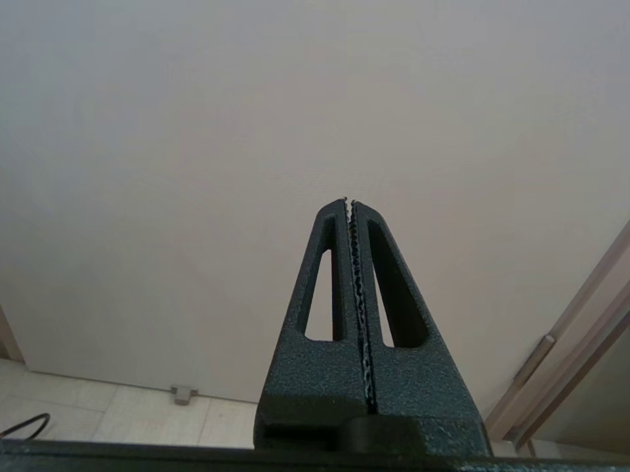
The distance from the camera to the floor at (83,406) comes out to 793 millimetres.
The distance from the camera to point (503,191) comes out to 515 millimetres.
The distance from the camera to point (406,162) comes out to 505 millimetres.
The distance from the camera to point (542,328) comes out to 650 millimetres.
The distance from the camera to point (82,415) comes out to 781 millimetres.
